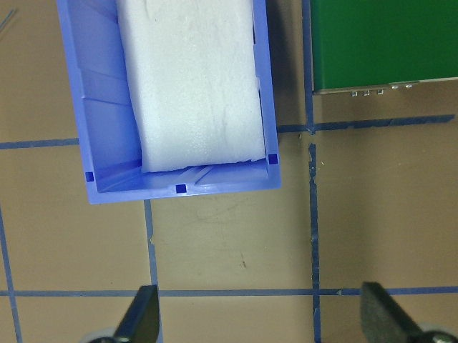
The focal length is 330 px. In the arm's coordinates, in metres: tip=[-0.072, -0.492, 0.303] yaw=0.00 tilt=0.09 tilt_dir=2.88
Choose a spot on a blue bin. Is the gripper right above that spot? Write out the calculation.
Blue bin: at (105, 121)
Where the gripper would land: (259, 193)
Gap right in the picture: about -0.170 m
Gap up in the picture: about 0.099 m
Picture right, in the arm's axes = (cos(yaw), sin(yaw)) = (cos(0.00), sin(0.00)) = (1.000, 0.000)
Picture up, in the arm's axes = (-sin(yaw), cos(yaw)) = (0.000, 1.000)
Move = gap right * picture right + gap up * picture up = -0.170 * (1.000, 0.000) + 0.099 * (0.000, 1.000) = (-0.170, 0.099) m
Target = tip + move = (-0.072, -0.492) + (-0.170, 0.099) = (-0.242, -0.393) m
Distance to move = sqrt((-0.170)^2 + 0.099^2) = 0.197 m
Lined up (within 0.02 m)? 0.197 >= 0.02, so no
